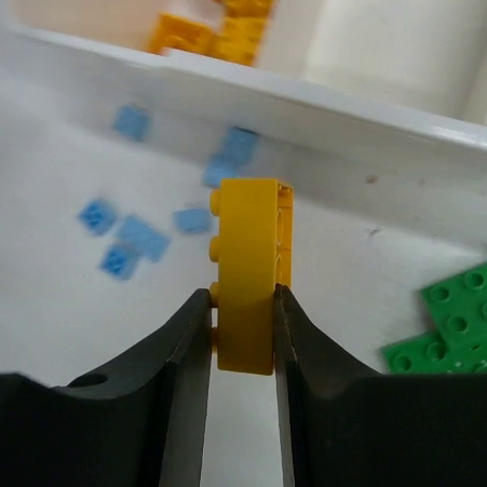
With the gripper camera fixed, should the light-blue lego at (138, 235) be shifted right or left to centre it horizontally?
right

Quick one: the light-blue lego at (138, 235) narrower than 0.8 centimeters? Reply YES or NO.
NO

